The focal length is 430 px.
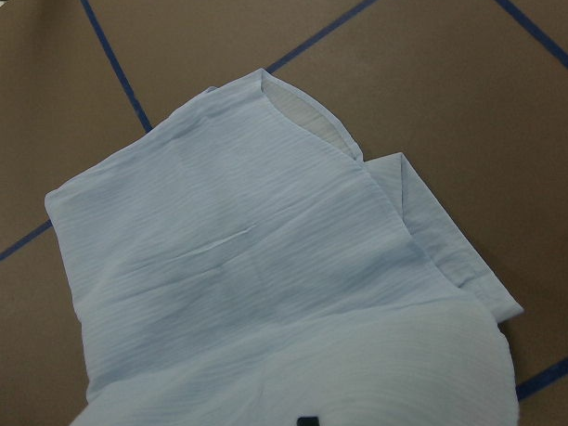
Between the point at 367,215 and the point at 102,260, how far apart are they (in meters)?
0.297

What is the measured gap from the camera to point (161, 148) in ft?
1.639

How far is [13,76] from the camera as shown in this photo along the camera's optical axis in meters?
0.619

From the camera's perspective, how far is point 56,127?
1.859 ft

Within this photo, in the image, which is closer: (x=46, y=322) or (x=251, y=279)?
(x=251, y=279)

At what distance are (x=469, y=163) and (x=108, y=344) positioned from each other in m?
0.406

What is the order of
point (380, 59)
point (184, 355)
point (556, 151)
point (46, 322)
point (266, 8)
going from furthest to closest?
point (266, 8), point (46, 322), point (380, 59), point (184, 355), point (556, 151)

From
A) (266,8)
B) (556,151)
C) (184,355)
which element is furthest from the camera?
(266,8)

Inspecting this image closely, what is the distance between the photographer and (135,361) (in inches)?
17.22

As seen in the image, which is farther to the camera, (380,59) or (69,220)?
(69,220)

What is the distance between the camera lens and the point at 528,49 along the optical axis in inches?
16.22

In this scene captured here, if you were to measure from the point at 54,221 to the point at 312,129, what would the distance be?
0.330m

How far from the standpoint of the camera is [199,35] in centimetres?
53.8

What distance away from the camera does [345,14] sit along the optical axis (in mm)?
482

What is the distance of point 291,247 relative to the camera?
426mm

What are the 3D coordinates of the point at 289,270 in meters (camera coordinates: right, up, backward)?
(0.005, -0.056, -0.420)

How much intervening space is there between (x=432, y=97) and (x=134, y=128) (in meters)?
0.347

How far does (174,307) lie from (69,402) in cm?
15.2

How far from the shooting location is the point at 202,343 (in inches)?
16.65

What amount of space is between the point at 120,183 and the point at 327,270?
267 millimetres

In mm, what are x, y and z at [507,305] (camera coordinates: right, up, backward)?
(186, -78, -358)

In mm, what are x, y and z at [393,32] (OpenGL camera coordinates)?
(118, 193, -459)

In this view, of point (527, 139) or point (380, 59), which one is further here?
point (380, 59)
